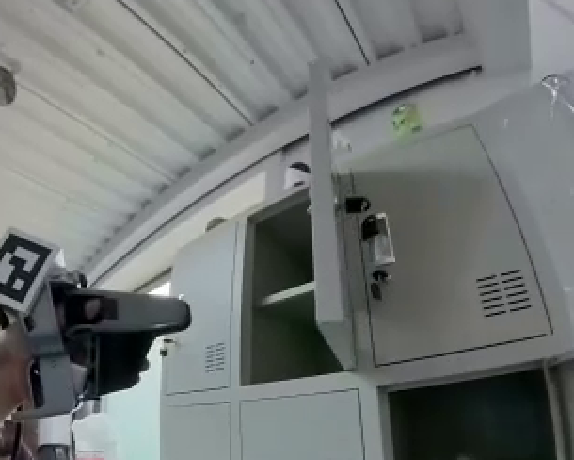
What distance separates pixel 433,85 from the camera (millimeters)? ~1303mm
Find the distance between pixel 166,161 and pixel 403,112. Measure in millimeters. ~1691mm
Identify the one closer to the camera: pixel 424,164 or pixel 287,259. pixel 424,164
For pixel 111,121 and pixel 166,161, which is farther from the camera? pixel 166,161
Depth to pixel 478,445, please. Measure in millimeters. ~451mm
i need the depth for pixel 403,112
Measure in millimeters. ~678mm
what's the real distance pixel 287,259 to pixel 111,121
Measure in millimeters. ~1542mm
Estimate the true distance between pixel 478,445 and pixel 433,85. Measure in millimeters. ~1525mm
